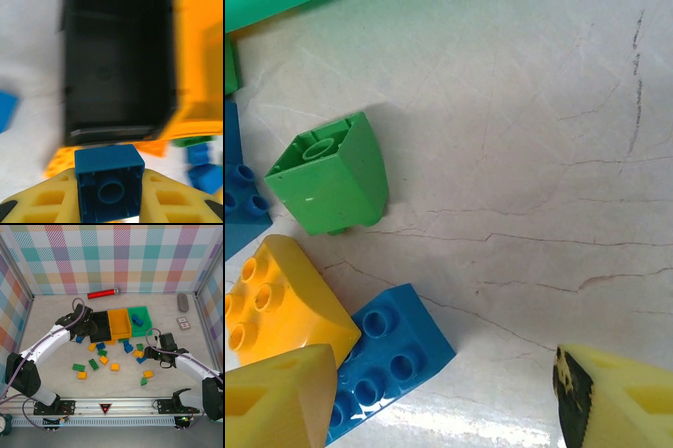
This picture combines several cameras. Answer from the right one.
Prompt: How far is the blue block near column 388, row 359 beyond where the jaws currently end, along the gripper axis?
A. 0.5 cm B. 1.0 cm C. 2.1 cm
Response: C. 2.1 cm

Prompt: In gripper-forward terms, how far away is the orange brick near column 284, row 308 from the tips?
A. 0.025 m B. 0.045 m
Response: A. 0.025 m

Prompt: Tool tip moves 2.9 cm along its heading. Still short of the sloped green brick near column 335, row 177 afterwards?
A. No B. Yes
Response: B. Yes

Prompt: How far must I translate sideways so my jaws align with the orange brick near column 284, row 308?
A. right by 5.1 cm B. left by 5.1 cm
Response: B. left by 5.1 cm

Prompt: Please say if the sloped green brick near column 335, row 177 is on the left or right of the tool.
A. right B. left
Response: B. left

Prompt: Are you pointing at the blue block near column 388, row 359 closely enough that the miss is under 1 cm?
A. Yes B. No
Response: B. No

